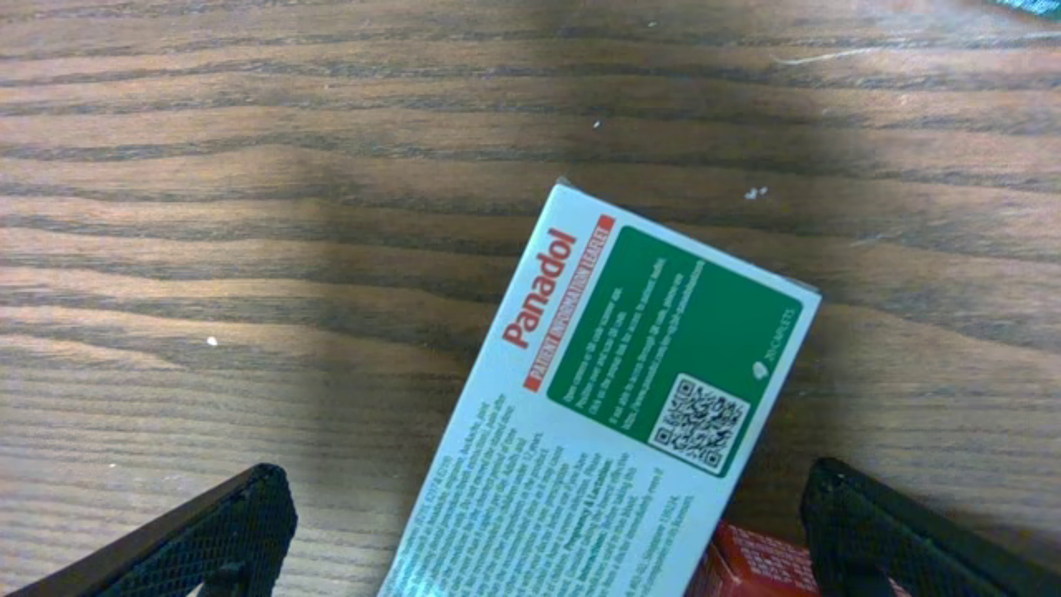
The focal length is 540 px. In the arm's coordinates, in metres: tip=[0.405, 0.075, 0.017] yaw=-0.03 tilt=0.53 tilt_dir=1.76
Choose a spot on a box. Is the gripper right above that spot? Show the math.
Box: at (647, 334)
Where the gripper would land: (529, 489)
Gap right in the picture ≈ 0.021 m
Gap up in the picture ≈ 0.028 m
Picture right, in the arm's axes = (cos(yaw), sin(yaw)) = (cos(-0.03), sin(-0.03)) = (1.000, -0.030)
Picture up, in the arm's axes = (-sin(yaw), cos(yaw)) = (0.030, 1.000)
Move = gap right · picture right + gap up · picture up = 0.021 · (1.000, -0.030) + 0.028 · (0.030, 1.000) = (0.022, 0.027) m
Goal = tip + move = (0.405, 0.075) + (0.022, 0.027) = (0.427, 0.102) m
Length of the move = √(0.022² + 0.027²) = 0.035 m
Lined up (within 0.02 m)? 0.035 ≥ 0.02, so no
